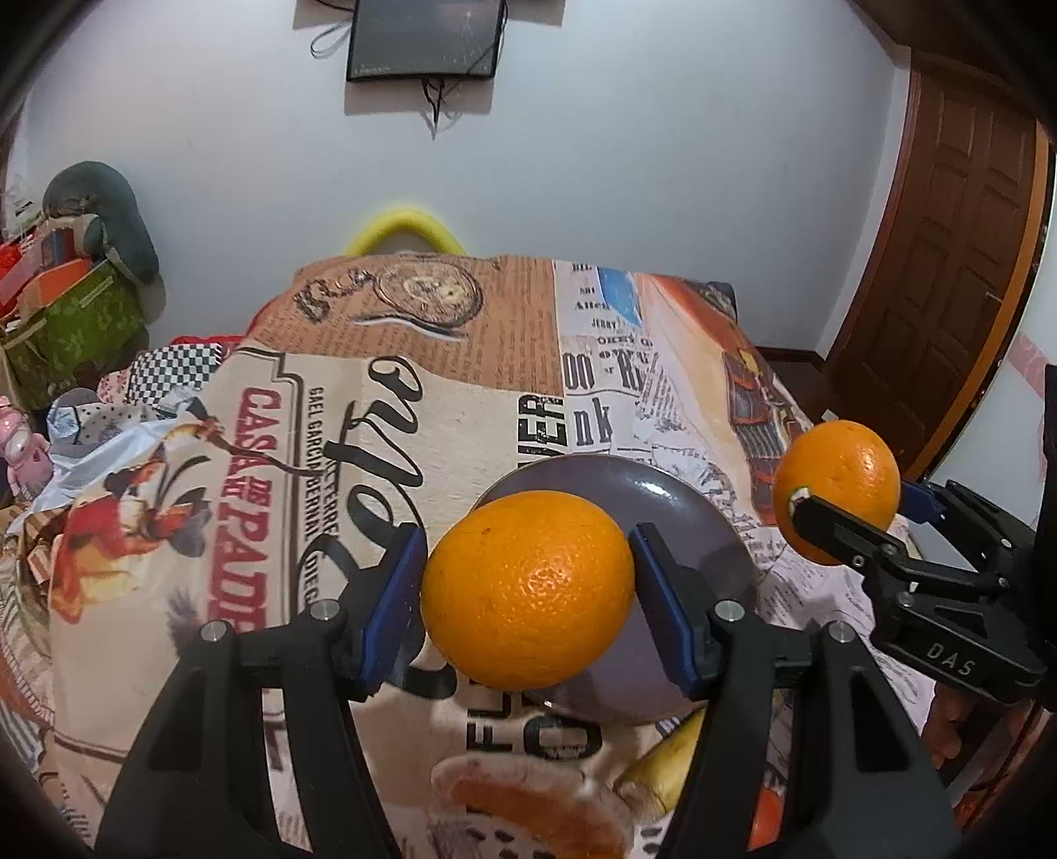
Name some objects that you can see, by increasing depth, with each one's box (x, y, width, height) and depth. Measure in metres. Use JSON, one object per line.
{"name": "gray plate", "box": [477, 454, 278, 270], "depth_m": 0.181}
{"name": "yellow curved tube", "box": [344, 207, 122, 49], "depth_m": 1.063}

